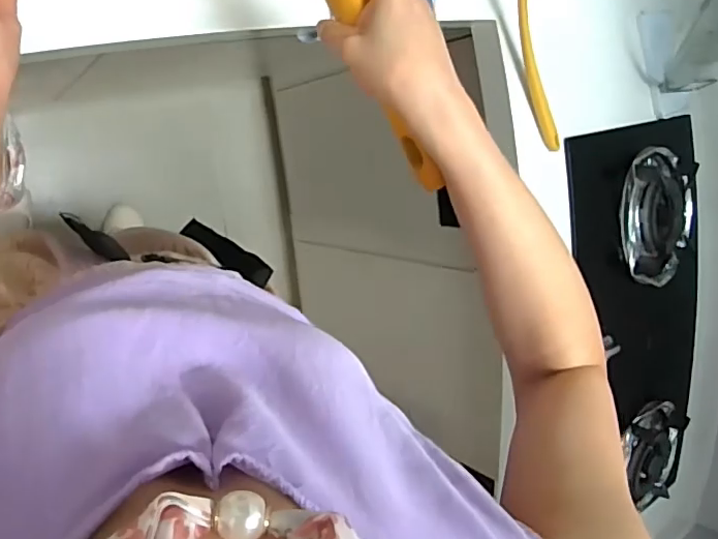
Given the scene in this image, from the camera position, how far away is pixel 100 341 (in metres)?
0.298

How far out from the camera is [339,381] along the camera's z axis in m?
0.312

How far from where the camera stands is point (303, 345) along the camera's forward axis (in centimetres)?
33.0

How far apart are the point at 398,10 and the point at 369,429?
0.248 metres

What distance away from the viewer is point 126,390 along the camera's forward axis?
28.2cm

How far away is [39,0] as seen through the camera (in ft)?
1.487

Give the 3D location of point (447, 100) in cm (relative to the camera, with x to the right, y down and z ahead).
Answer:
(5.8, -9.9, 38.0)

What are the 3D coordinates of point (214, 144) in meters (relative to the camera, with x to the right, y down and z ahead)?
(-0.321, -0.279, 1.374)

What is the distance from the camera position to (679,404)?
3.796 ft

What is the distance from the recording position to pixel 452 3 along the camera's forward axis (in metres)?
0.729

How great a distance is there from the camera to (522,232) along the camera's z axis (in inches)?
15.63

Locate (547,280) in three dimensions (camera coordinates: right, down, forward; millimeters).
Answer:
(125, 10, 406)

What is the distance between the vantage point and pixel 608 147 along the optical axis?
0.942 metres
